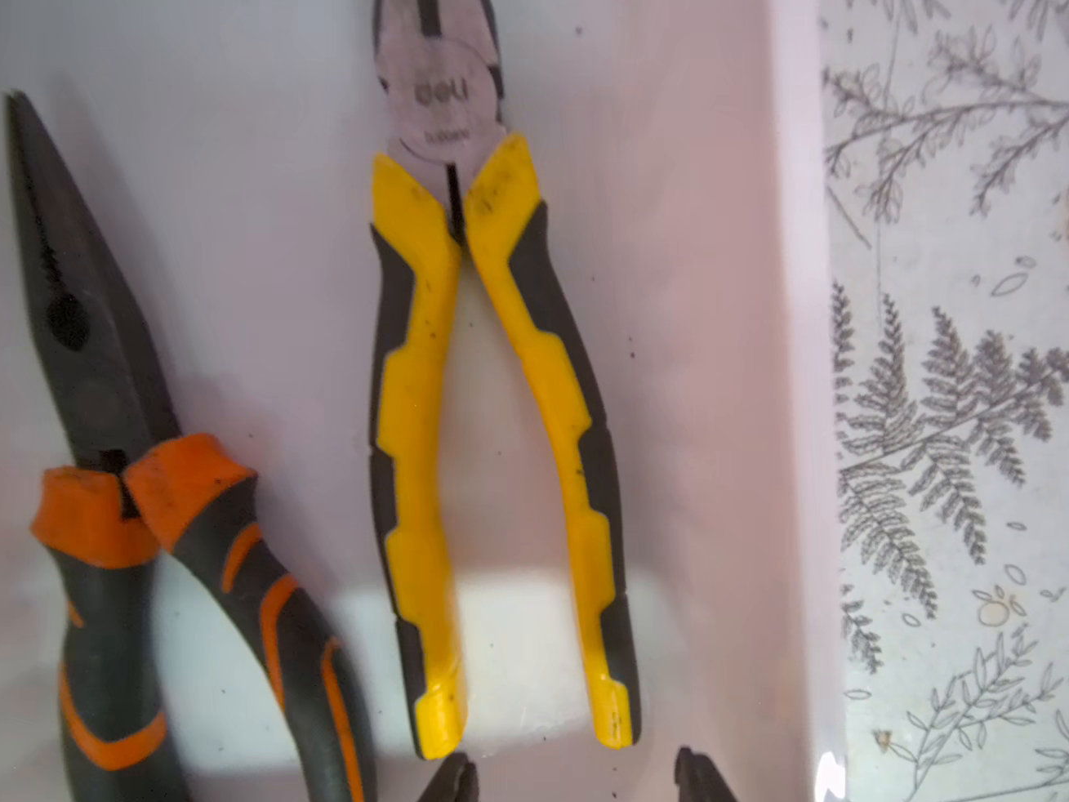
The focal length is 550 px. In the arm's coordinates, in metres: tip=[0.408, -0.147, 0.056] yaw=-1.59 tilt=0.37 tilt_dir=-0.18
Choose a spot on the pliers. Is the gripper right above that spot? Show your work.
Pliers: at (456, 190)
Spot straight below the gripper: (584, 671)
Gap right in the picture ≈ -0.024 m
Gap up in the picture ≈ 0.097 m
Picture right, in the arm's axes = (cos(yaw), sin(yaw)) = (cos(-1.59), sin(-1.59)) = (-0.019, -1.000)
Picture up, in the arm's axes = (-sin(yaw), cos(yaw)) = (1.000, -0.019)
Move = gap right * picture right + gap up * picture up = -0.024 * (-0.019, -1.000) + 0.097 * (1.000, -0.019) = (0.097, 0.022) m
Goal = tip + move = (0.408, -0.147) + (0.097, 0.022) = (0.505, -0.125) m
Length of the move = sqrt(0.097^2 + 0.022^2) = 0.099 m
Lined up (within 0.02 m)? 0.099 >= 0.02, so no
